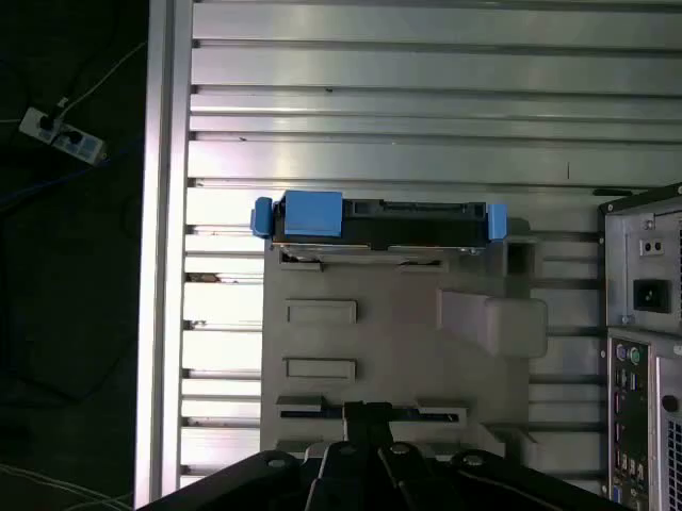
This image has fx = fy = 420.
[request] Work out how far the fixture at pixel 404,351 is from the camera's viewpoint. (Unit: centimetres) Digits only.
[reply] 34.0
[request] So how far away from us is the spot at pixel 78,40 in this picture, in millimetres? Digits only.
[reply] 1197
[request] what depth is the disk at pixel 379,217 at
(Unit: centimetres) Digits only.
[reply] 19.7
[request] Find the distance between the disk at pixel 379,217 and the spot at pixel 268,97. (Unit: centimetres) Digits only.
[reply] 21.3
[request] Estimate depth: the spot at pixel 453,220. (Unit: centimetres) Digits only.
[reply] 19.8
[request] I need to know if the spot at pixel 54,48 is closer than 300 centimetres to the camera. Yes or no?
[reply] yes
